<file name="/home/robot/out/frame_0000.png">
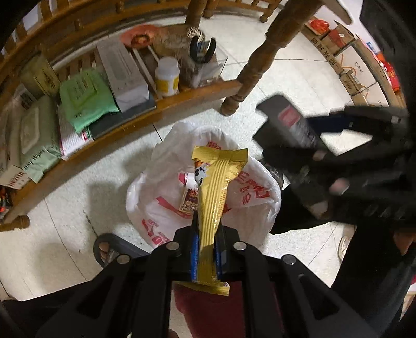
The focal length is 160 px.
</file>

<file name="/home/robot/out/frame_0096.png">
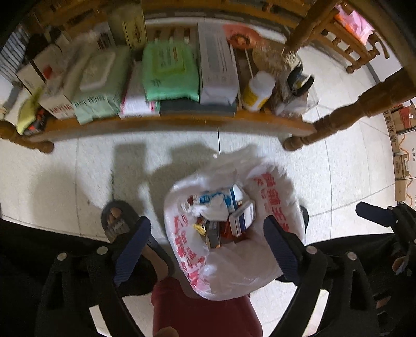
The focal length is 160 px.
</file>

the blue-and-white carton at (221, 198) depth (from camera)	394mm
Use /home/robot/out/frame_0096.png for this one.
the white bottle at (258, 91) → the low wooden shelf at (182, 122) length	166mm
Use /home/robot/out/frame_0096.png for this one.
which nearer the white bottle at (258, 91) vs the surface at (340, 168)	the white bottle at (258, 91)
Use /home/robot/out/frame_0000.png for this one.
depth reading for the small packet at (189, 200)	433mm
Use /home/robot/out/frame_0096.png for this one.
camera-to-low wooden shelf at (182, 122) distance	318mm
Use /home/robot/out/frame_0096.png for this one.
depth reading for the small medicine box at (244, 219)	378mm
